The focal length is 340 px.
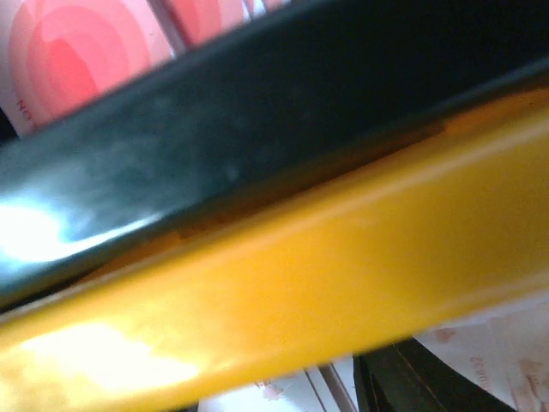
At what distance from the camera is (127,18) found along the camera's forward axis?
91 millimetres

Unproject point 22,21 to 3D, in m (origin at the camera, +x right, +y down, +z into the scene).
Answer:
(-0.069, -0.051, 0.091)

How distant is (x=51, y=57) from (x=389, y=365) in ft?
0.385

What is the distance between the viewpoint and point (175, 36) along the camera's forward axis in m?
0.091

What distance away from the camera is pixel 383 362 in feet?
0.228

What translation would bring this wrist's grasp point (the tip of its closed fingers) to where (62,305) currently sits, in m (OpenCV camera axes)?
(-0.032, -0.018, -0.046)

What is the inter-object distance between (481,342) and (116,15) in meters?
0.140

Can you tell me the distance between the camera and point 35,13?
0.300ft

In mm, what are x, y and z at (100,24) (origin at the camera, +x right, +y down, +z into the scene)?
(-48, -51, 92)

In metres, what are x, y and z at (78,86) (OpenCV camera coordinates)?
(-0.057, -0.035, 0.096)

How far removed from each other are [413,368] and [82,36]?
0.115m

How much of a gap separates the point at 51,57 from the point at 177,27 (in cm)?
3.8

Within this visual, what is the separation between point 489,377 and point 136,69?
0.452ft

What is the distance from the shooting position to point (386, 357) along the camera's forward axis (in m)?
0.068

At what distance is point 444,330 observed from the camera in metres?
0.098

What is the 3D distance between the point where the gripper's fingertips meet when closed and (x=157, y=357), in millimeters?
51

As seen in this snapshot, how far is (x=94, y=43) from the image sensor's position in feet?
0.306

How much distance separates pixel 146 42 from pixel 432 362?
0.336 feet

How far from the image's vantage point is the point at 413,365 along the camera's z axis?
0.060m

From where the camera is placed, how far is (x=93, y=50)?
0.094 metres
